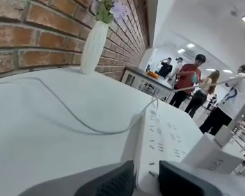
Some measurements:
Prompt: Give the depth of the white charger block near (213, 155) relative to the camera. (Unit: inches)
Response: 2.9in

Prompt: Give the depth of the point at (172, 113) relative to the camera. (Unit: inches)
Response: 15.7in

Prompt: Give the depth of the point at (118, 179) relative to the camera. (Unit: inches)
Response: 2.6in

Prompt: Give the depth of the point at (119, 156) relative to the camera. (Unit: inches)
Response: 5.7in

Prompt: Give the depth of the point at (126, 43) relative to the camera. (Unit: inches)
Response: 41.4in

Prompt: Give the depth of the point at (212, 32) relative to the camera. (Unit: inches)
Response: 80.9in

